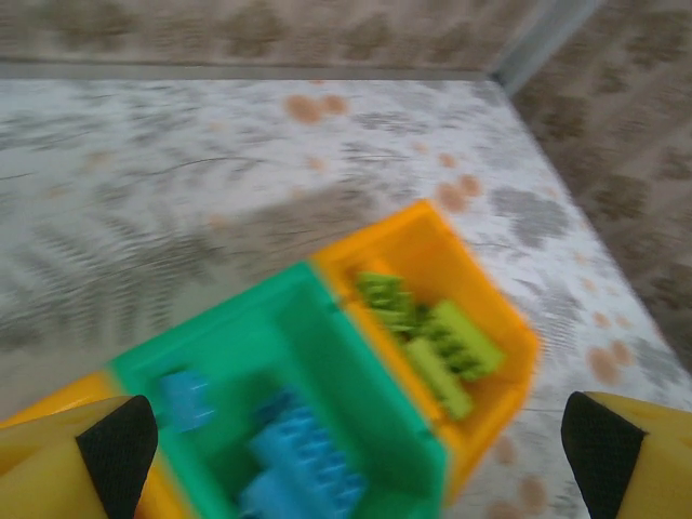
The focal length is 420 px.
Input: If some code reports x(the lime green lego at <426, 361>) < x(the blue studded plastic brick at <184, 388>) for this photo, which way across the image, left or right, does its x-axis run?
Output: left
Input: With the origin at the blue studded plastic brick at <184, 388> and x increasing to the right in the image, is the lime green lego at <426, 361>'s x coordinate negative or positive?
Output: positive
